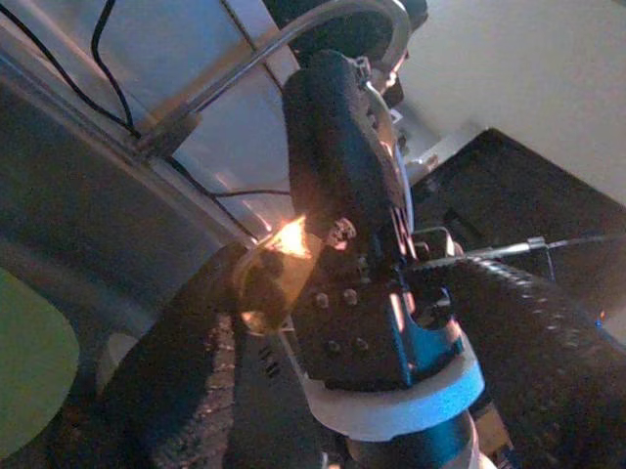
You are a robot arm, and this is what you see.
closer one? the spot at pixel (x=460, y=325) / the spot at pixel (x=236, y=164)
The spot at pixel (x=460, y=325).
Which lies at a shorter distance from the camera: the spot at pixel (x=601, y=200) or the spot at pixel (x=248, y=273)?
The spot at pixel (x=248, y=273).
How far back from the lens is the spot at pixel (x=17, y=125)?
35.1 cm.
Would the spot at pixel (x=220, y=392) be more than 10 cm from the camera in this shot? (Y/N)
N.
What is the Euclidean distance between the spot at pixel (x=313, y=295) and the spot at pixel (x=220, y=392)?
5.9 cm.
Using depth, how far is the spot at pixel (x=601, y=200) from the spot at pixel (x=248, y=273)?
56.8 cm.
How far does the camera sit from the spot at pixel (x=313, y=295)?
12.9 cm.
